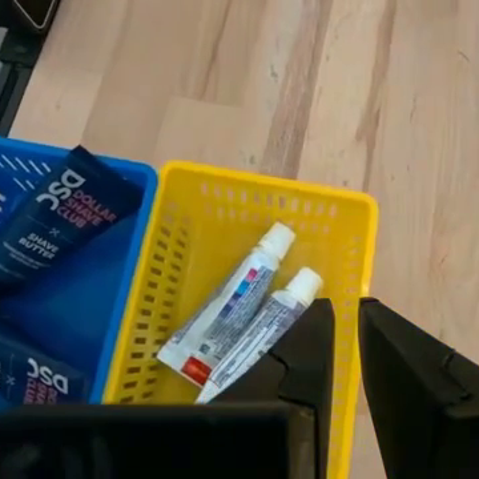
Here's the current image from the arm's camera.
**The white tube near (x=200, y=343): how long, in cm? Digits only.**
9.9

